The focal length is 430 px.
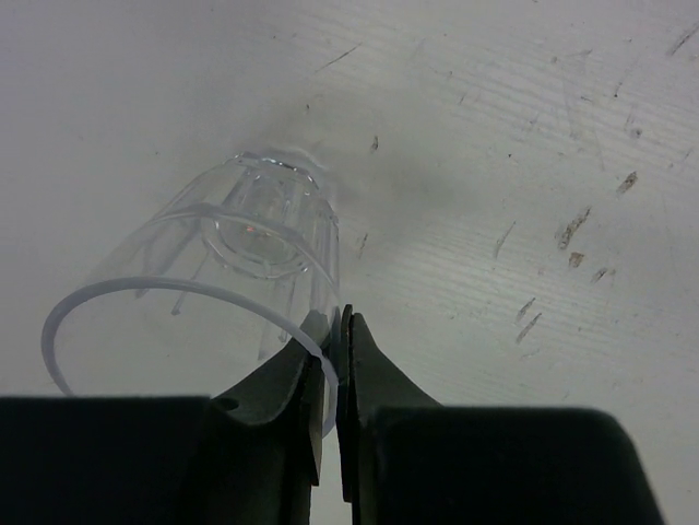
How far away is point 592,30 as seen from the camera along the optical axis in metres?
0.156

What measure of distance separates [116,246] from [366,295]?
5.38 inches

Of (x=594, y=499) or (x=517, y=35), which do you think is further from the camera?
(x=517, y=35)

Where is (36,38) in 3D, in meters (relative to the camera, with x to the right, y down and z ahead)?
(-0.142, -0.101, 0.188)

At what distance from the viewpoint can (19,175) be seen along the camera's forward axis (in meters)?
0.218

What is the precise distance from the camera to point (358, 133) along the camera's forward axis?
0.603 ft

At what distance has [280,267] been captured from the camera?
191mm

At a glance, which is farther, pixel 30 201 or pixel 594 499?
pixel 30 201

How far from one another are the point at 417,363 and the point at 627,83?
0.156 metres

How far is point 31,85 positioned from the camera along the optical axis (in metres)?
0.197

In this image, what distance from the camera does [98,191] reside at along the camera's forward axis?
0.215 metres

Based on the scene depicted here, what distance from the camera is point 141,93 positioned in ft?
0.626

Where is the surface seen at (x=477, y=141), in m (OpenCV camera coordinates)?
(0.051, -0.052, 0.178)

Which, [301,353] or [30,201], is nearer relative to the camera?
[301,353]

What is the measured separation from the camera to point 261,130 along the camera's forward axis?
0.622 ft

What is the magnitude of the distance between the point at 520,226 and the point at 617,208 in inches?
1.58

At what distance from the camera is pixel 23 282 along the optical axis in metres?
0.247

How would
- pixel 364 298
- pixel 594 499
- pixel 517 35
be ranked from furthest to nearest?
pixel 364 298
pixel 517 35
pixel 594 499

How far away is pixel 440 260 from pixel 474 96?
0.073 meters

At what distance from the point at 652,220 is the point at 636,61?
6.5 cm

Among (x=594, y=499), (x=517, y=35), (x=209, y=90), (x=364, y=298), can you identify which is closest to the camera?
(x=594, y=499)

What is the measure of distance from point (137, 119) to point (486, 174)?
0.161m

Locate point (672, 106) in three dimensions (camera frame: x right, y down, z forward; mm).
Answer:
(122, -61, 162)
